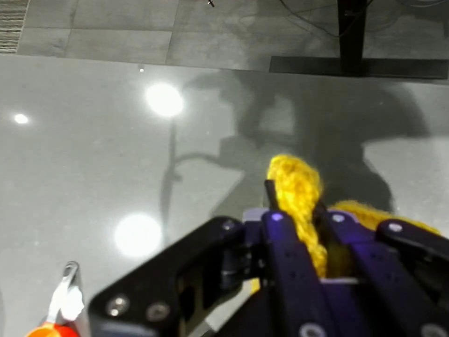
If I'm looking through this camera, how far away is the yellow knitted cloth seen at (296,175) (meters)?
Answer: Around 0.155 m.
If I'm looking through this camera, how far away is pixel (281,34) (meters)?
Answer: Around 1.294 m.
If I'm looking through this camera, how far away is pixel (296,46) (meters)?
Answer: Around 1.269 m.
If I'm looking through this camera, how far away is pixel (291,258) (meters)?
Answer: Around 0.096 m.
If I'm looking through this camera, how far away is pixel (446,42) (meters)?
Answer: Around 1.133 m.
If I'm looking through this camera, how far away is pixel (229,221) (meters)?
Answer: Around 0.121 m.
